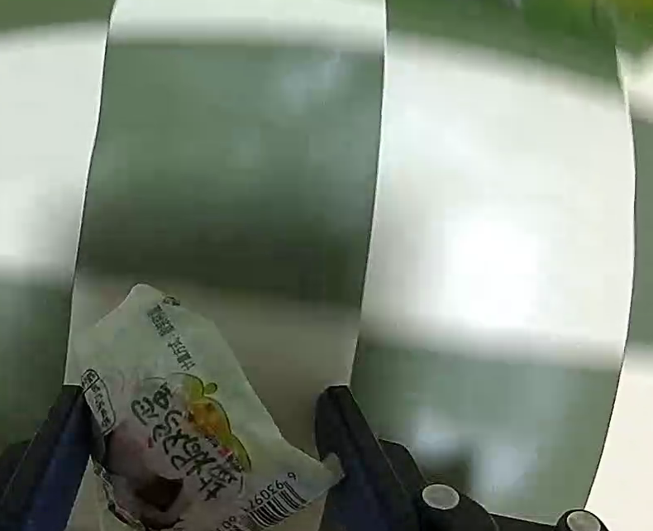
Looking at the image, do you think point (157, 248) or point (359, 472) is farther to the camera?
point (157, 248)

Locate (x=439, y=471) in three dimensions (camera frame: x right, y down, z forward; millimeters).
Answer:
(28, 47, 112)

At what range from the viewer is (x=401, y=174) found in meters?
0.12

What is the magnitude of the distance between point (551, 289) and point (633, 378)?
1.45 inches

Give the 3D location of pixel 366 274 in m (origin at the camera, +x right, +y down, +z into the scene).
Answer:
(0.009, 0.002, 0.114)

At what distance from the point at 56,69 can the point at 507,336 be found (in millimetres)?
133

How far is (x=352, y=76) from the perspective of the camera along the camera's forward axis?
117 millimetres

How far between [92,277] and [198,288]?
0.087ft

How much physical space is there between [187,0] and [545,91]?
96mm

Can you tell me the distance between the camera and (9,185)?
0.11 m

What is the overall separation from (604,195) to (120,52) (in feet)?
0.43

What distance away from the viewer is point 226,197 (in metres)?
0.11

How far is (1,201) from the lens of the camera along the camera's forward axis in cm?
11.3

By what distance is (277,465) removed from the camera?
9.3cm

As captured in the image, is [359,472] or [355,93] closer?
[359,472]

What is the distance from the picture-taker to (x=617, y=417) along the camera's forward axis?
116 millimetres

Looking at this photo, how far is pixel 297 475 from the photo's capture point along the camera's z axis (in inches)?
3.64

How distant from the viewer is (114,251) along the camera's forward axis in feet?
0.37

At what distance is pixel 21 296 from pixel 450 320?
10.5 centimetres

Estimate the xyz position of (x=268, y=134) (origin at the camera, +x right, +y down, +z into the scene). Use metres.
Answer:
(-0.013, -0.030, 0.115)
